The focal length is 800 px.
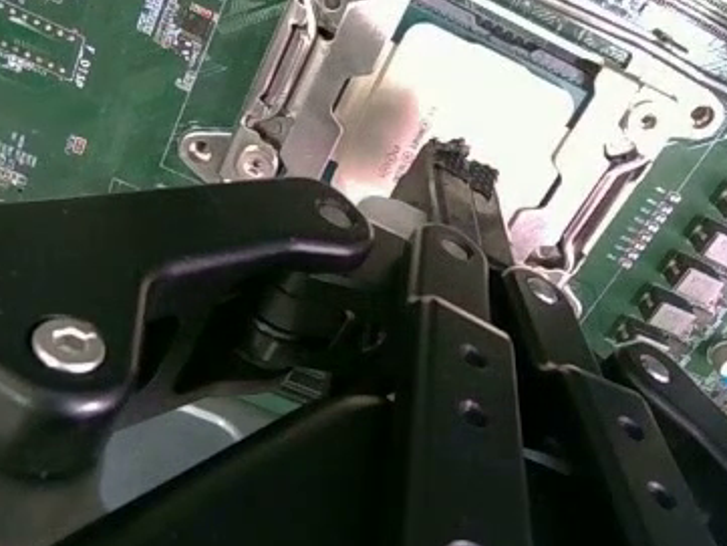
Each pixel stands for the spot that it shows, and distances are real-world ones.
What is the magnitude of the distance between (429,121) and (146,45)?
0.061m

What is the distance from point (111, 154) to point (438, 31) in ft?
0.255

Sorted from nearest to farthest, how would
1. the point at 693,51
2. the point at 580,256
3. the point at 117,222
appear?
the point at 117,222 → the point at 693,51 → the point at 580,256

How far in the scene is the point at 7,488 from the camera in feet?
0.238

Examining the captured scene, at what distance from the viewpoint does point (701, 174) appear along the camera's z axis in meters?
0.176

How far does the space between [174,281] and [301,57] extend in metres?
0.081

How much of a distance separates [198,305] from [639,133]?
0.108 meters

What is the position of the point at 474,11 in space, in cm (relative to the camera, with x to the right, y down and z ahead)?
(2.2, -5.2, 15.6)

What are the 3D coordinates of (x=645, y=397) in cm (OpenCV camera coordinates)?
(4.0, 1.8, 11.4)

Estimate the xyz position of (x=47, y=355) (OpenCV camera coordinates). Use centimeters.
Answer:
(-2.8, 0.7, 7.2)

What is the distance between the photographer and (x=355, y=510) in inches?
3.02

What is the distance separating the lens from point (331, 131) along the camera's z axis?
16.6 cm

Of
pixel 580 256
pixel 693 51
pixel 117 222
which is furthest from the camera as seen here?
pixel 580 256

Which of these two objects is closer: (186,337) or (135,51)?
(186,337)

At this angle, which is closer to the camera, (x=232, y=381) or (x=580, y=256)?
(x=232, y=381)

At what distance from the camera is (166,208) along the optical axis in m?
0.099

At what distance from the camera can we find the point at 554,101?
0.161 m

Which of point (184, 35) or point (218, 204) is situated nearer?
point (218, 204)

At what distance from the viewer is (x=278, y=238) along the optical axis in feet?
0.343

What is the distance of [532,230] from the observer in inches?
6.99

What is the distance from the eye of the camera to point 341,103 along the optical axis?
16.4cm

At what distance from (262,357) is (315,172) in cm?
6.8
